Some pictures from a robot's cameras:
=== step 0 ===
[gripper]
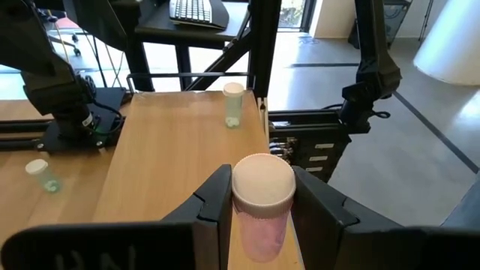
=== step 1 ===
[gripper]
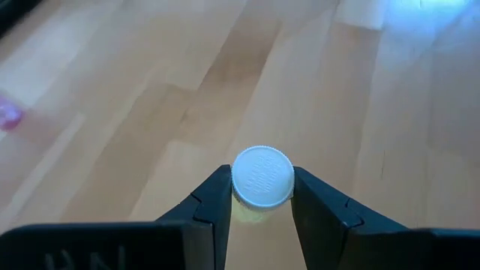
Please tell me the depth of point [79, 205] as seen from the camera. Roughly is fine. 0.2 m
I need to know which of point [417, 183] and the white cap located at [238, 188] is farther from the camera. point [417, 183]
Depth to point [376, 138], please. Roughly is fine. 0.2 m
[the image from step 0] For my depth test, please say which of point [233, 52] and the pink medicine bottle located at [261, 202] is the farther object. point [233, 52]
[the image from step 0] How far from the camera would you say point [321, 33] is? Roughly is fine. 3.1 m
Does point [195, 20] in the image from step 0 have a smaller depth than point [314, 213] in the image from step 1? no
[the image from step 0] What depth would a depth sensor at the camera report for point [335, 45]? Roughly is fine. 3.1 m
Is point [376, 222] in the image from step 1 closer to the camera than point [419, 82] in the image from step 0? yes
